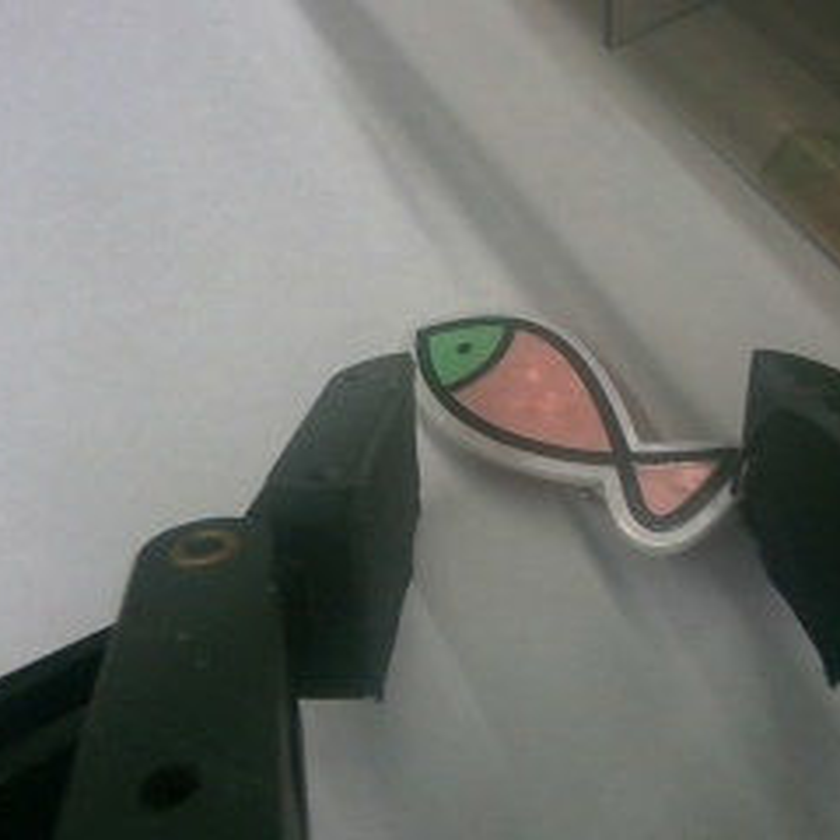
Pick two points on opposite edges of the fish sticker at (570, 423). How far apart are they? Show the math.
Physical span: about 1.6 cm
Edge pixels: (543, 473), (600, 373)
Span in pixels = sqrt((600 - 543)^2 + (473 - 373)^2) = 115 px
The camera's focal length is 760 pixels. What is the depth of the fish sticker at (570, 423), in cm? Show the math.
Depth = focal length * physical span / span in pixels = 760 * 1.6 / 115 = 10.6 cm
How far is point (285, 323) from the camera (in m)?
0.13
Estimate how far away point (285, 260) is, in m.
0.13
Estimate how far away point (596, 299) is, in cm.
12.6
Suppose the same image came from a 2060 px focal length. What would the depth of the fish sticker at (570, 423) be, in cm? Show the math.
Depth = focal length * physical span / span in pixels = 2060 * 1.6 / 115 = 28.7 cm
